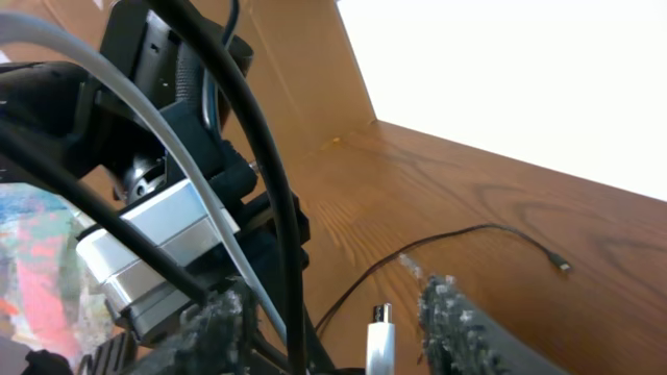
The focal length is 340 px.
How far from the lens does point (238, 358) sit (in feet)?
0.299

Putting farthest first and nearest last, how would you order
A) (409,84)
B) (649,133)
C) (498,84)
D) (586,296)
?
(409,84) > (498,84) > (649,133) > (586,296)

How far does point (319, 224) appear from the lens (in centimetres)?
67.8

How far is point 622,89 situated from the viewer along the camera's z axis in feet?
1.301

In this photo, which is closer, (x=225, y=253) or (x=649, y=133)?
(x=225, y=253)

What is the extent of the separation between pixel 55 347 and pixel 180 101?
110.9cm

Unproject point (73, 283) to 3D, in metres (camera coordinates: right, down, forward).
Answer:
(-0.683, 0.262, 0.891)

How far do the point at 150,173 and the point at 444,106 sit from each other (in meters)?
0.651

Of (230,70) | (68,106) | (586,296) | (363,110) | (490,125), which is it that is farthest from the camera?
(363,110)

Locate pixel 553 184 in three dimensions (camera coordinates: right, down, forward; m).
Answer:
(0.344, -0.001, 0.517)

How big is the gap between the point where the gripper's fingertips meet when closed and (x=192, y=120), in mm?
128

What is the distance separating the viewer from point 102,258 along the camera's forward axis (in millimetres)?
151

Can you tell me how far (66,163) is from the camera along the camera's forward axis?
0.181 meters

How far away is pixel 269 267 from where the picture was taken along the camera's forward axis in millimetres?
162

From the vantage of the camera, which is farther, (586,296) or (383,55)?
(383,55)

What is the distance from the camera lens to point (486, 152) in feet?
2.180

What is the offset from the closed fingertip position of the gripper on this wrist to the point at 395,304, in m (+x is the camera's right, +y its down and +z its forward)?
(0.086, 0.123, 0.351)

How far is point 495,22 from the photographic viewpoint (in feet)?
1.657

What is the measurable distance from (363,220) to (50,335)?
922mm

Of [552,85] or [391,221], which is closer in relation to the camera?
[552,85]

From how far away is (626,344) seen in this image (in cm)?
30.9

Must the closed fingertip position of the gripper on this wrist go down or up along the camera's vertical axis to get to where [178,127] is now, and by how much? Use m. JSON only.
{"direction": "up", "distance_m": 0.065}

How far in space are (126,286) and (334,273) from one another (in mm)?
416

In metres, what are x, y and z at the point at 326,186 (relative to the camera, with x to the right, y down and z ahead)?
(-0.008, 0.003, 0.801)

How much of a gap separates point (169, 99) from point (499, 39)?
0.510 m

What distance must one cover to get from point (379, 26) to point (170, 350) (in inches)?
32.68

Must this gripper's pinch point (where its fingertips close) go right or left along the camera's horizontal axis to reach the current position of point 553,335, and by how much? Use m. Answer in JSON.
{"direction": "right", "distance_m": 0.227}
